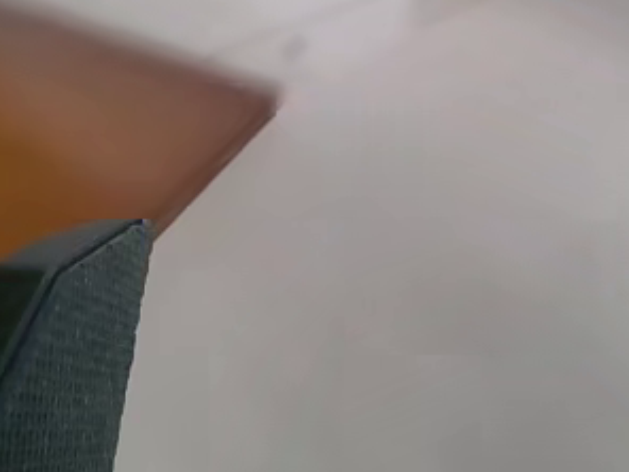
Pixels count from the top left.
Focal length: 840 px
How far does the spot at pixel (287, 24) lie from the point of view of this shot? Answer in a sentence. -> From the viewpoint of this photo, the spot at pixel (287, 24) is 0.278 metres away.
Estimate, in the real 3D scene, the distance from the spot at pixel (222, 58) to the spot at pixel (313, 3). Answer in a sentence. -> The 3D distance between the spot at pixel (222, 58) and the spot at pixel (313, 3) comes to 0.048 metres.
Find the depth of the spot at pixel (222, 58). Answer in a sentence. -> The range from the camera to the spot at pixel (222, 58) is 0.261 metres.
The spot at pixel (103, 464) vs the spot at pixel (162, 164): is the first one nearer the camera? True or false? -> true
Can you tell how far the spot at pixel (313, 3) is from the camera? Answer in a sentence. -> From the viewpoint of this photo, the spot at pixel (313, 3) is 0.289 metres away.
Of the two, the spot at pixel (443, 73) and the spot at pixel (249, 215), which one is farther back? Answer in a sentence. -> From the camera's viewpoint, the farther of the spot at pixel (443, 73) and the spot at pixel (249, 215) is the spot at pixel (443, 73).
